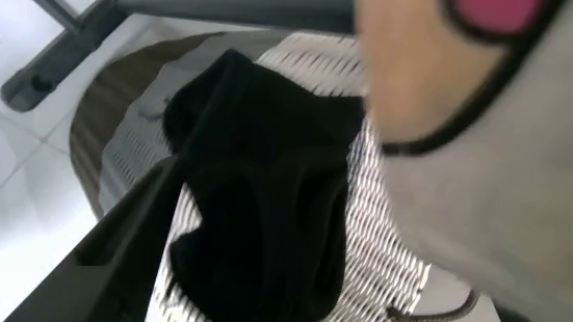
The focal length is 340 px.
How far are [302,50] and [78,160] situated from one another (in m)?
0.374

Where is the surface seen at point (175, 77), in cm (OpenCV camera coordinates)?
(-11.8, -8.9, 35.8)

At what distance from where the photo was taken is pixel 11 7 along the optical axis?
40.8 centimetres

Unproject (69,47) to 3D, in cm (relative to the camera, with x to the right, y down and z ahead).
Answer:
(-28.8, -15.1, 44.5)

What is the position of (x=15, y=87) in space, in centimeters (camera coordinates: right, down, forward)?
(-34.6, -9.3, 42.6)

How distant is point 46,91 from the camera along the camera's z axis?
17.29 inches

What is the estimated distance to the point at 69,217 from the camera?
1.763 ft

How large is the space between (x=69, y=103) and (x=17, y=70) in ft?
0.230

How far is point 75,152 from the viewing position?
1.567ft

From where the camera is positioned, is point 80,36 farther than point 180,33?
No

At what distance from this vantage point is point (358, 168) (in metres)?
0.486

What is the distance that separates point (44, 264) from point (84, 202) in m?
0.121

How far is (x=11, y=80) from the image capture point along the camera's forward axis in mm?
428

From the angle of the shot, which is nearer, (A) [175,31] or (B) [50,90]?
(B) [50,90]

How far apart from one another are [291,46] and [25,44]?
14.74 inches

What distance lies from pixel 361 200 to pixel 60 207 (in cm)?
46.7

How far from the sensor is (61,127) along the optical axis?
0.487m

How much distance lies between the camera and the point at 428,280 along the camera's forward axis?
0.429m

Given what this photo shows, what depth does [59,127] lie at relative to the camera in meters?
0.485

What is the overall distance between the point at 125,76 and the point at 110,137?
0.109m
